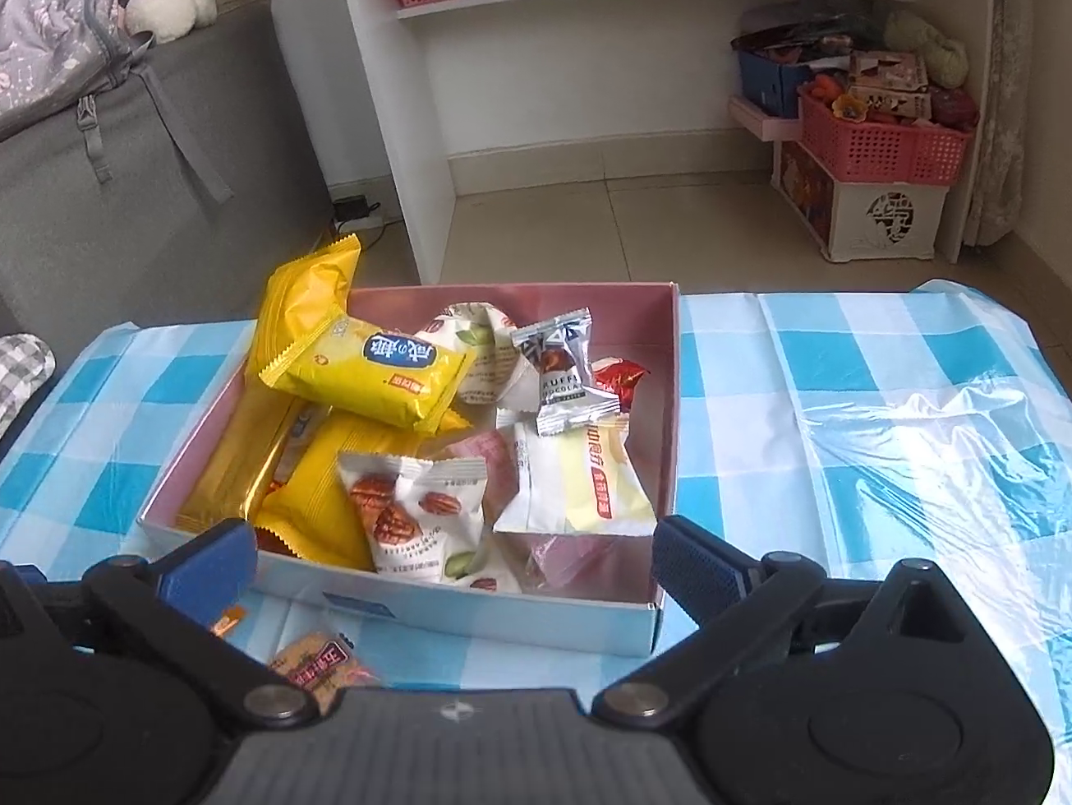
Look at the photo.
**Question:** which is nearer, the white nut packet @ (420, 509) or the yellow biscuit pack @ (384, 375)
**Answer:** white nut packet

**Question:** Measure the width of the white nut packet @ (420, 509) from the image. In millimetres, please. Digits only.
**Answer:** 50

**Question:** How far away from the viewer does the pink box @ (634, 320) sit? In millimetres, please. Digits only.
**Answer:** 343

